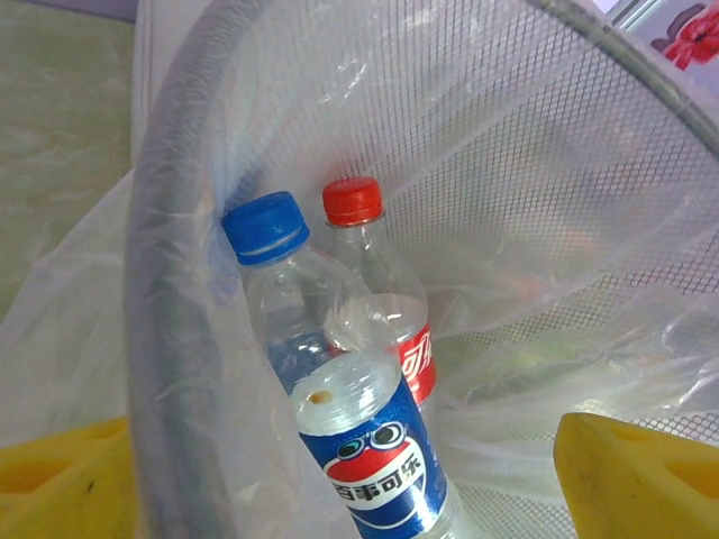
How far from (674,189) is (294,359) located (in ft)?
0.679

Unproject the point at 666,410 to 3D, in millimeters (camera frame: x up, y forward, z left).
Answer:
(-75, 233, -164)

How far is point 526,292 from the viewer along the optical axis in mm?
273

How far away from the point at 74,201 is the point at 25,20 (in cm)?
19.0

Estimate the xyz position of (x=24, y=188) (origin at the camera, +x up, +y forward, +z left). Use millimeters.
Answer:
(60, 324, 249)

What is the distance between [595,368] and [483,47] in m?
0.190

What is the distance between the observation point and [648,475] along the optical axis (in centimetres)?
6.7

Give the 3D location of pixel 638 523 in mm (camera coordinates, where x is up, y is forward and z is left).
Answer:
(-41, 70, -45)

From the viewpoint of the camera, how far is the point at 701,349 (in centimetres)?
23.1

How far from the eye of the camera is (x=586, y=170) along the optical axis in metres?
0.233

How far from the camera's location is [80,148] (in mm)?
356

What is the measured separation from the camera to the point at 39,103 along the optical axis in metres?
0.358

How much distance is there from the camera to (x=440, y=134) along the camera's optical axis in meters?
0.222

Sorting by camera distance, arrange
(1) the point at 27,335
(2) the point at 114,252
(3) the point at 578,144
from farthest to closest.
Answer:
(2) the point at 114,252, (1) the point at 27,335, (3) the point at 578,144

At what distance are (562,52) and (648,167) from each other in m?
0.077

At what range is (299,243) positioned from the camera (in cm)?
16.7

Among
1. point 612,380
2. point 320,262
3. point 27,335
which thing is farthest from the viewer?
point 27,335

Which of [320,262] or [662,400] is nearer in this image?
[320,262]

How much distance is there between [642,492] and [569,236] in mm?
207

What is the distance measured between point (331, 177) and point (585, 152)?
5.21 inches

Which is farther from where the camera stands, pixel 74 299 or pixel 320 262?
pixel 74 299

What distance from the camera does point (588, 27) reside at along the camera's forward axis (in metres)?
0.188

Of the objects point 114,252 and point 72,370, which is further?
point 114,252
